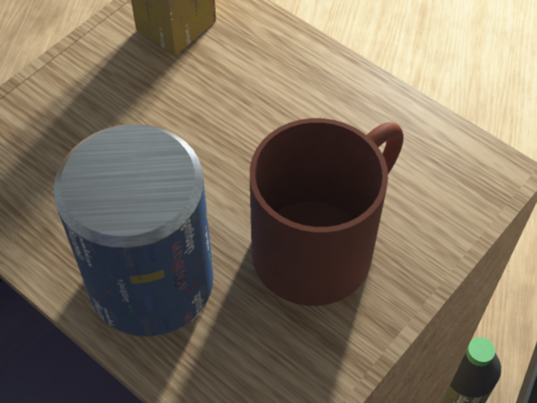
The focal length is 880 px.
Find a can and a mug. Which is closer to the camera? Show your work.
Can: pixel (138, 227), depth ~ 42.0 cm
Mug: pixel (319, 193), depth ~ 54.6 cm
Comparison: 42.0 < 54.6
Closer to the camera: can
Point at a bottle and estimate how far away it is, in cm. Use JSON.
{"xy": [475, 374], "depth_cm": 100.6}
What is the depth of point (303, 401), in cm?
48.8
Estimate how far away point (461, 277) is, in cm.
53.0
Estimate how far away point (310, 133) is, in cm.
49.5
